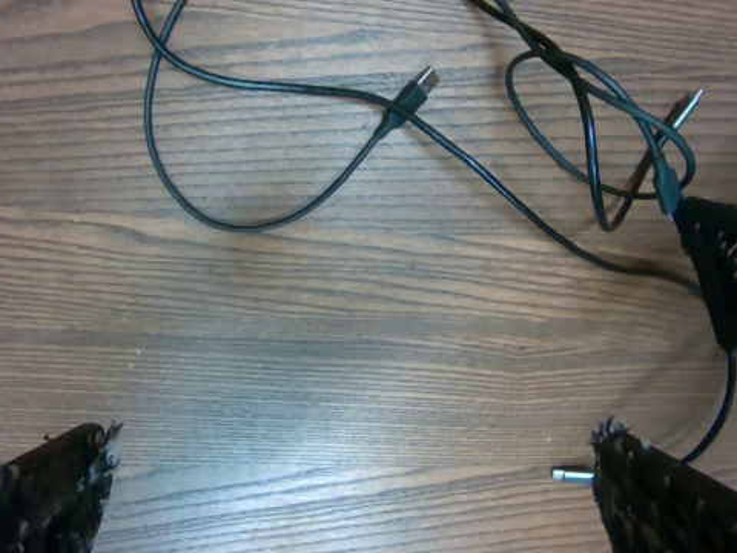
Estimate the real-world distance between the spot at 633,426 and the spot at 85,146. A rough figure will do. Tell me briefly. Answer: Approximately 16 inches.
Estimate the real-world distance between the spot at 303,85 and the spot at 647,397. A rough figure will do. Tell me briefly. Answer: Approximately 13 inches.
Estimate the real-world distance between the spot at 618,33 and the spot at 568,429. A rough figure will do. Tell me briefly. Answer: Approximately 11 inches.
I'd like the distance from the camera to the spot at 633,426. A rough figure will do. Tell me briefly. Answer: Looks like 14 inches.
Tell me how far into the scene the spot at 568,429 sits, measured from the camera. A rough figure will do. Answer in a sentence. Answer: It's about 14 inches away.
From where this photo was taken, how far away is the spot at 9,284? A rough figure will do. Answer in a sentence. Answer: The depth is 12 inches.
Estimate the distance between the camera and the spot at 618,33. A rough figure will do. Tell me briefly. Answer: Close to 12 inches.
